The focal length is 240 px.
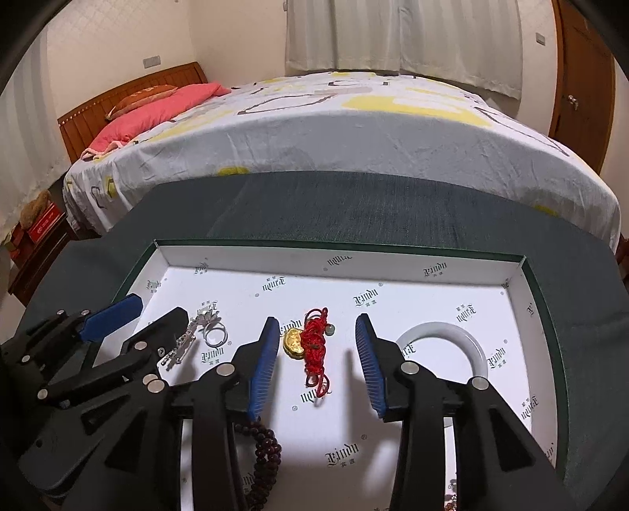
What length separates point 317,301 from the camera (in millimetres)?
173

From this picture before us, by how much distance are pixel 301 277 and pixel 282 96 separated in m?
0.622

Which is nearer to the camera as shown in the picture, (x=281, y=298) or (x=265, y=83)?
(x=281, y=298)

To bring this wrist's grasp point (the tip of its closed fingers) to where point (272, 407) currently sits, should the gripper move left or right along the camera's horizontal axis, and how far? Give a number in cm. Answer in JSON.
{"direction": "left", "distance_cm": 2.8}

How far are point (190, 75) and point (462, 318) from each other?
7.472ft

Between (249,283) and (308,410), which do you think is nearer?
(308,410)

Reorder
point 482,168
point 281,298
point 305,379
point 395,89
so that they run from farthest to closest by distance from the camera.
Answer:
point 395,89
point 482,168
point 281,298
point 305,379

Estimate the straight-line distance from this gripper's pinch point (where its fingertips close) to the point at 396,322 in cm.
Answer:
5.8

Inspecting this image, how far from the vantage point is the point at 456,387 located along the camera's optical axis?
69mm

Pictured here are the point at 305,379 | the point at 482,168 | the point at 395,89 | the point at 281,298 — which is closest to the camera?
the point at 305,379

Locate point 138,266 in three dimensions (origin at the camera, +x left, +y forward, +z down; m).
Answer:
(0.165, 0.177, 0.002)

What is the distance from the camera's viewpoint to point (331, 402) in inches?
4.87

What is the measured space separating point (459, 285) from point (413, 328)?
0.197 feet

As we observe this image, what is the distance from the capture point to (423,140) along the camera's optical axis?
29.0 cm

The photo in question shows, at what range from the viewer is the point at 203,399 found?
0.199 feet

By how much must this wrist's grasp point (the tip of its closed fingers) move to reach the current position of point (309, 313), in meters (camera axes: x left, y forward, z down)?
(0.007, 0.035, -0.002)

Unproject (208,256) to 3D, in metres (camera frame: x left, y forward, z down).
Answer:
(0.096, 0.195, -0.007)

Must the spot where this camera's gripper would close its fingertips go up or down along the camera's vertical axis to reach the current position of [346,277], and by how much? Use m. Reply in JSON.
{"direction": "up", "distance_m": 0.026}

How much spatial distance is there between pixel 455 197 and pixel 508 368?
0.767 ft

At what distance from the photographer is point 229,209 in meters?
0.308

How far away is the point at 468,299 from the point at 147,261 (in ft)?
0.913

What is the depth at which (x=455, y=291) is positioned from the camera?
16.3cm

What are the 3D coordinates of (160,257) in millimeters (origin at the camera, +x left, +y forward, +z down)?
(156, 202, -6)

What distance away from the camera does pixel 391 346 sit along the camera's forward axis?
93 millimetres

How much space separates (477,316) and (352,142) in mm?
291

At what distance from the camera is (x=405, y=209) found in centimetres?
26.5

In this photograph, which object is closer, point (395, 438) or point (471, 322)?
point (395, 438)
